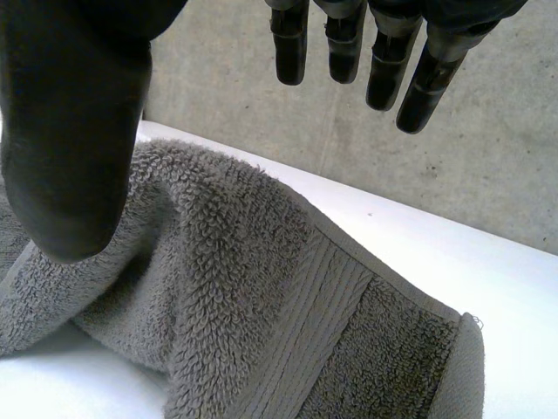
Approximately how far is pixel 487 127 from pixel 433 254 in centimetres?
23.9

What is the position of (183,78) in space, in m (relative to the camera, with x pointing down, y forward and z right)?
(-0.328, 0.881, -0.238)

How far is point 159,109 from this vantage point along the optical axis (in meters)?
0.955

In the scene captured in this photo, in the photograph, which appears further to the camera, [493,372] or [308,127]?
[308,127]

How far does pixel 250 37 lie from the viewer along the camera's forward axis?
74.5 centimetres

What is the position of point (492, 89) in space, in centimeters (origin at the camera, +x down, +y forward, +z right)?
(-18.1, 52.5, 33.4)

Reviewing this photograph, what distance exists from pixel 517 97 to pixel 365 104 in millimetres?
235

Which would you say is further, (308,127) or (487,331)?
(308,127)

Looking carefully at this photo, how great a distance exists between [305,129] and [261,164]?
0.383 feet

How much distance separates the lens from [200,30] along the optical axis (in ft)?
2.681

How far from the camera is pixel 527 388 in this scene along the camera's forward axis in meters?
0.278

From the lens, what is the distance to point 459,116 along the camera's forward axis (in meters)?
0.557

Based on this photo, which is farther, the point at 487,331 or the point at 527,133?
the point at 527,133

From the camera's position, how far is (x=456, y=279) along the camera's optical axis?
0.409 metres

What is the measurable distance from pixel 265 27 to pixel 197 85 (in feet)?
0.774

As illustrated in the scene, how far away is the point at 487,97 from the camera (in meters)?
0.530

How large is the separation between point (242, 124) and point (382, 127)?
32.7cm

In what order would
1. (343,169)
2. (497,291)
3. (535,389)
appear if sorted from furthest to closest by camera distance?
(343,169), (497,291), (535,389)

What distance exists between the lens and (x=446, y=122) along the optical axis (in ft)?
1.867

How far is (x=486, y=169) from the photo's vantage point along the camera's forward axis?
21.70 inches

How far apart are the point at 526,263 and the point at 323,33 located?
518 millimetres

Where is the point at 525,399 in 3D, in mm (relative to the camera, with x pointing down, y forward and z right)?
(152, 268, 196)

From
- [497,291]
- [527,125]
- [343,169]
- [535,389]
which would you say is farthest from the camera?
[343,169]
